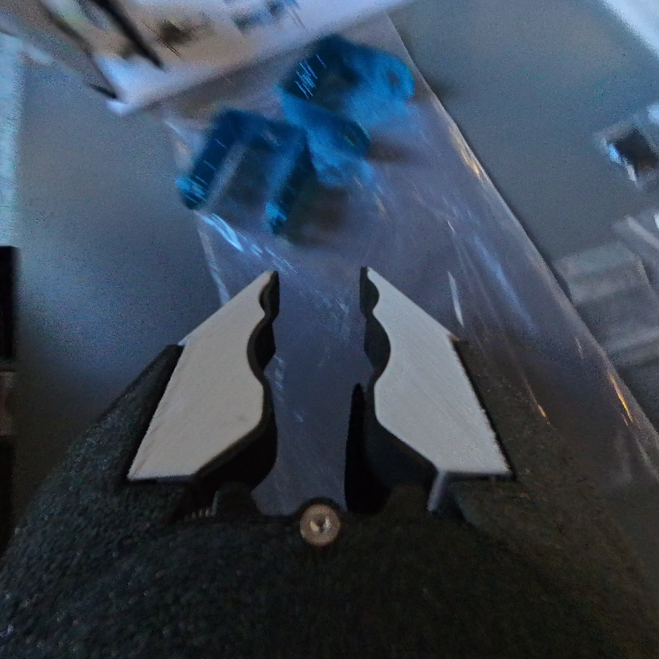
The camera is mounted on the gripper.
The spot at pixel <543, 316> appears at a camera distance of 18 cm.
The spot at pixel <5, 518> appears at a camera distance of 23 cm.
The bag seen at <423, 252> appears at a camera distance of 19 cm.
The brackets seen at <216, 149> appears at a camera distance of 20 cm.
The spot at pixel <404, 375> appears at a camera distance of 8 cm.
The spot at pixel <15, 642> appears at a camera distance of 5 cm.
